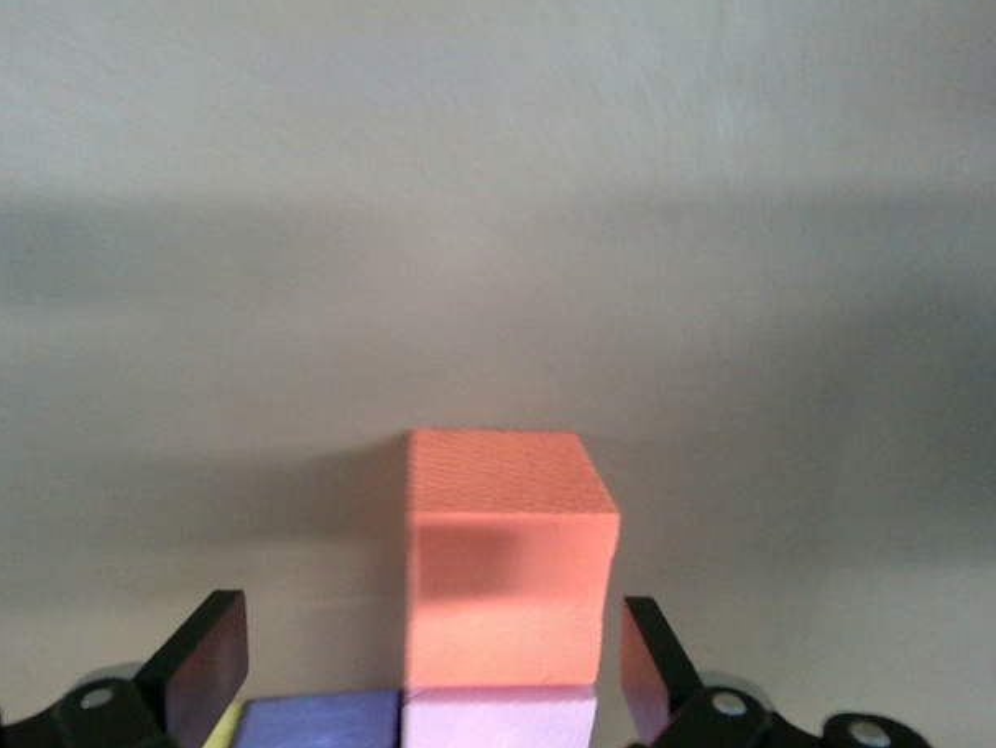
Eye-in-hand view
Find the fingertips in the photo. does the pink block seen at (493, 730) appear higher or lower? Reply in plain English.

The pink block seen at (493, 730) is lower in the photo.

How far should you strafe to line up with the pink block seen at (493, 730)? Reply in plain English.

Should be 1.6 cm right.

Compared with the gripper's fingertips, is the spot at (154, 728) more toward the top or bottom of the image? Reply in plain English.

The spot at (154, 728) is closer to the bottom edge than the gripper's fingertips.

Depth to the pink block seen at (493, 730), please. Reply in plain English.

I'd say 19.7 cm.

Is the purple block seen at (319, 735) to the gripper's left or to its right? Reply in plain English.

That's left.

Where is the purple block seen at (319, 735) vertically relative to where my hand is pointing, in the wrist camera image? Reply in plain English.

About 8.3 cm down.

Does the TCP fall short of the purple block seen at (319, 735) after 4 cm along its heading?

yes

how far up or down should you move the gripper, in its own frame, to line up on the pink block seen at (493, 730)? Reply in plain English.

The gripper should go 4.7 cm down.

